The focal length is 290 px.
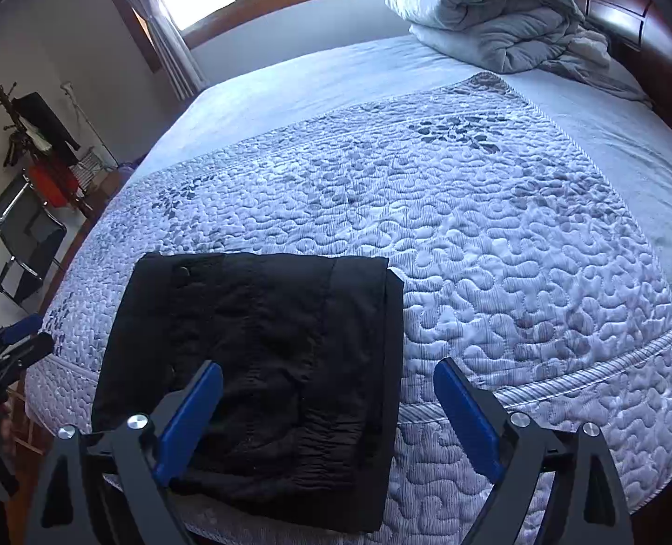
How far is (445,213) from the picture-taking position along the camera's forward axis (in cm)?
30.2

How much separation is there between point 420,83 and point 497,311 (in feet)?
2.110

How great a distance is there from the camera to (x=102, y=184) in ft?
5.521

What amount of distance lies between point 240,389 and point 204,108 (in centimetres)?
129.3

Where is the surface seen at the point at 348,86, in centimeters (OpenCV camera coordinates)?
(4.1, -54.6, 70.7)

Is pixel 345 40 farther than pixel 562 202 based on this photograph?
Yes

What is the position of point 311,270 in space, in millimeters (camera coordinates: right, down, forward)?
(-16, -1, 189)

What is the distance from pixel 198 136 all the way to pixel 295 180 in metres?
0.629

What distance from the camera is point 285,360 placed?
16.6 centimetres

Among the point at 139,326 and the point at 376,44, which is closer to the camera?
the point at 139,326

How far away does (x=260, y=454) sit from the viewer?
0.140 meters

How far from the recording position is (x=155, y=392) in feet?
0.600

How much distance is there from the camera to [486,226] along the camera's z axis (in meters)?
0.278

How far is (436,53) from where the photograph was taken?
0.755 meters

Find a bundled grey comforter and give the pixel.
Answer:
[491, 17]

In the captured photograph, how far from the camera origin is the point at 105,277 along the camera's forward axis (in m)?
0.450

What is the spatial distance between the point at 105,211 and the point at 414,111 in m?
0.985

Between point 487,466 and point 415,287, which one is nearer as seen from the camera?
point 487,466
